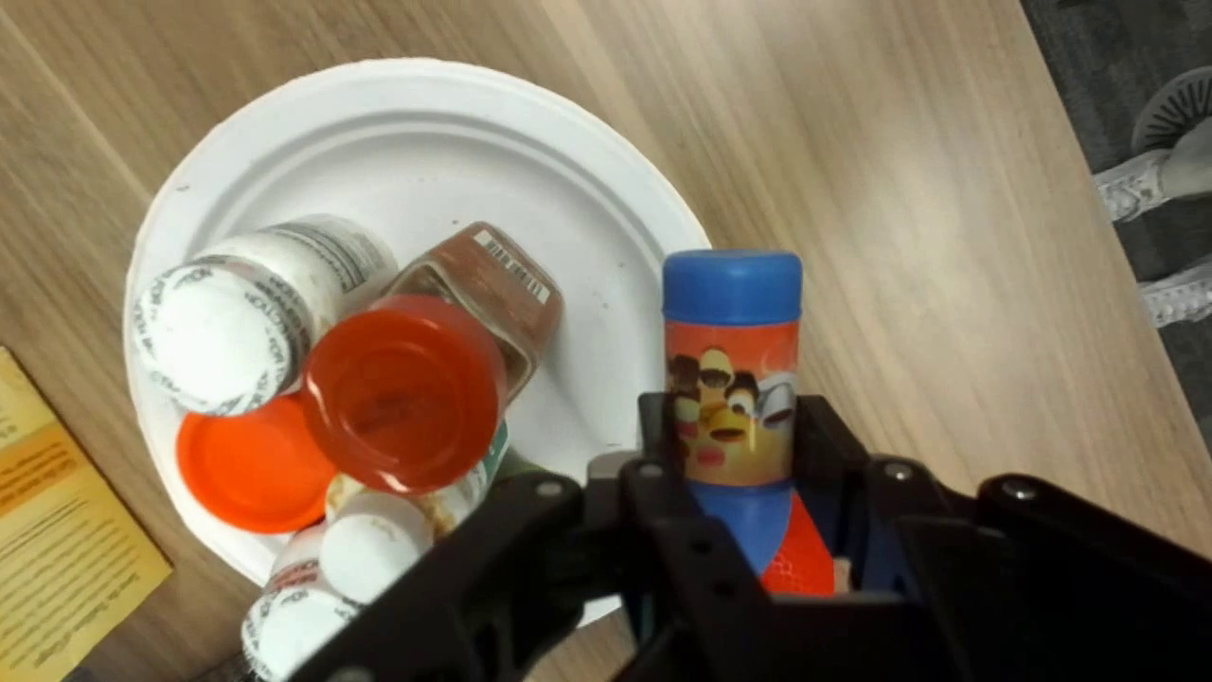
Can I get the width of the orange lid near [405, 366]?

approx. 1.7 in

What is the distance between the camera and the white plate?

approx. 9.1 in

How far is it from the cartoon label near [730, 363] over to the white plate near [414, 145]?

approx. 5.4 in

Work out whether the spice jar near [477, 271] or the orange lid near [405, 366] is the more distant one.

the spice jar

